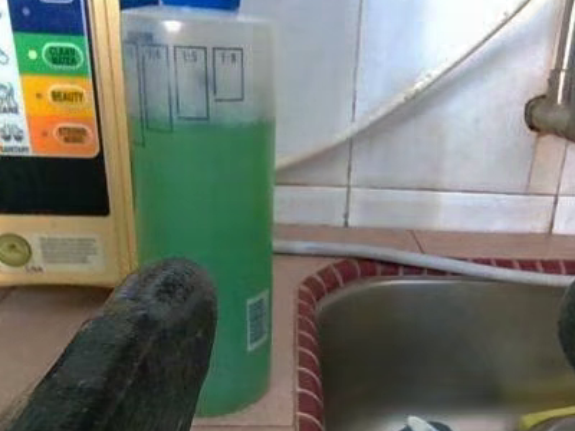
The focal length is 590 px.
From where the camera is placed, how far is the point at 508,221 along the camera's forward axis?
49.2 cm

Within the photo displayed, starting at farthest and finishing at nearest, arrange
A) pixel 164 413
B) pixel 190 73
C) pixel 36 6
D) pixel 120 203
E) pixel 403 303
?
1. pixel 403 303
2. pixel 120 203
3. pixel 36 6
4. pixel 190 73
5. pixel 164 413

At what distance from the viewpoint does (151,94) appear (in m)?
0.213

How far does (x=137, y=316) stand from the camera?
0.256 ft

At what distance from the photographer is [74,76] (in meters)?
0.283

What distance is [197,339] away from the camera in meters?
0.093

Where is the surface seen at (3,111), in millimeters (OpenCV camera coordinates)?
(-132, -48, 288)

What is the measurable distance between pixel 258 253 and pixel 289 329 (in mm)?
99

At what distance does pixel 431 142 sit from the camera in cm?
47.0

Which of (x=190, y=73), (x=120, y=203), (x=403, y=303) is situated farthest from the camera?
(x=403, y=303)

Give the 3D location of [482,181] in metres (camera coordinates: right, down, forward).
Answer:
(0.166, -0.029, 0.481)

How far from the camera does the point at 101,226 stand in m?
0.308

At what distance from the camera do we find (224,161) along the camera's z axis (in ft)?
0.719

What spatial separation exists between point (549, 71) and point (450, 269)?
0.173m

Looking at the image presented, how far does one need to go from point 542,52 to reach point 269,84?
308 mm

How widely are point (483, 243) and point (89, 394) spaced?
444mm

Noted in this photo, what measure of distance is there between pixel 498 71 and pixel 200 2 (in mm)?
309

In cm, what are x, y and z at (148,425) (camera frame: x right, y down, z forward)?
(-1.7, 2.7, 7.4)

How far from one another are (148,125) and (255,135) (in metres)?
0.038

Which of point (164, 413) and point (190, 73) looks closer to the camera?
point (164, 413)

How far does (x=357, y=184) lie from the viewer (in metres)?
0.479

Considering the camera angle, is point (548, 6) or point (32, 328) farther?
point (548, 6)

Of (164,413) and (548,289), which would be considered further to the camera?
(548,289)
